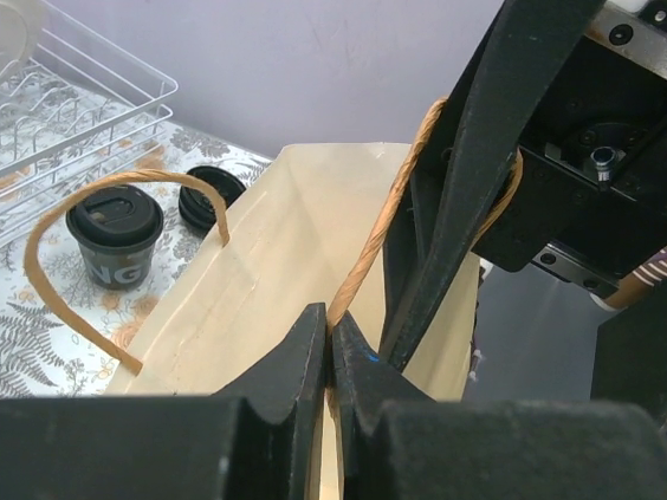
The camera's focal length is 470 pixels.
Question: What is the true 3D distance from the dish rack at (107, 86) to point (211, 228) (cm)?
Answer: 36.7 cm

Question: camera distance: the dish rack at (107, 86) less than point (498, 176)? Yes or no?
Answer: No

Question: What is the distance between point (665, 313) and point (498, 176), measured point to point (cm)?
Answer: 7.6 cm

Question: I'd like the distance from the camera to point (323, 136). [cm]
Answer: 75.0 cm

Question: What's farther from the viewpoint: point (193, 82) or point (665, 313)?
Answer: Point (193, 82)

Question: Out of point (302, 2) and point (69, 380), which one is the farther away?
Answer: Point (302, 2)

